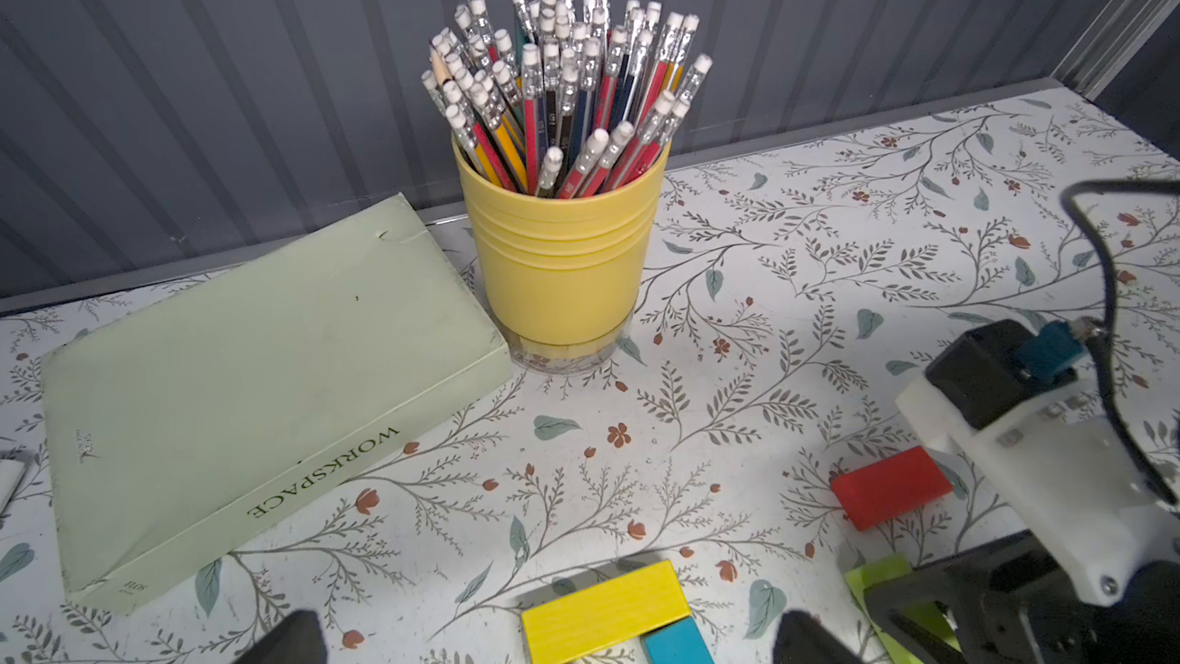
Q: Which is the more compact object in reality, the pale green book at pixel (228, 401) or the yellow block at pixel (624, 607)?
A: yellow block
Q: Measured against the pale green book, does the red block at pixel (897, 483) sit left or right in the frame?
A: right
Q: Is the pale green book found to the left or right of the yellow block at pixel (624, 607) in this wrist-cam image?
A: left
Q: Which direction on screen, down or up, brings the pale green book to the yellow block at pixel (624, 607)?
A: down
